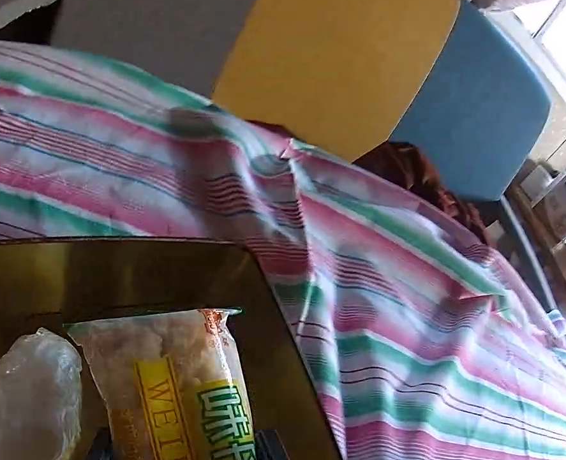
Question: distance point (444, 131) and point (366, 265)
(Unit: inches)
Answer: 27.0 in

Question: distance point (459, 247) and point (164, 126)
(Unit: inches)
Answer: 13.5 in

Question: distance point (136, 177) and point (197, 4)
(Unit: inches)
Answer: 24.3 in

Question: Has point (75, 103) got more than 20 in of space between it and the camera?
Answer: Nope

Question: What's nearer the camera in this picture, point (197, 4) or point (444, 131)?
Answer: Point (197, 4)

